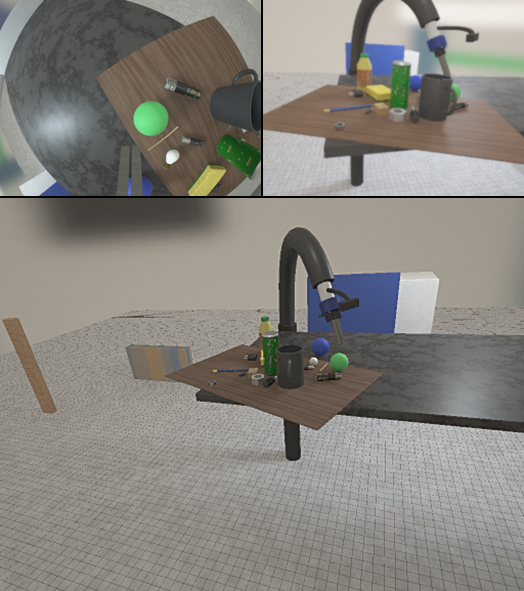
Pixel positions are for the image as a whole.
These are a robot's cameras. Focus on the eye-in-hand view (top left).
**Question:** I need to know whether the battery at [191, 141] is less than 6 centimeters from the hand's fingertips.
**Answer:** no

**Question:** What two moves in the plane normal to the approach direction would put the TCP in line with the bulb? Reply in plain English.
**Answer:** Aligning the claw with the bulb in the tool frame takes 7.6 centimeters right and 5.7 centimeters down.

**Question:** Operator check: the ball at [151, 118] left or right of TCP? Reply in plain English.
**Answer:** Measured against the claw, the ball at [151, 118] lies right.

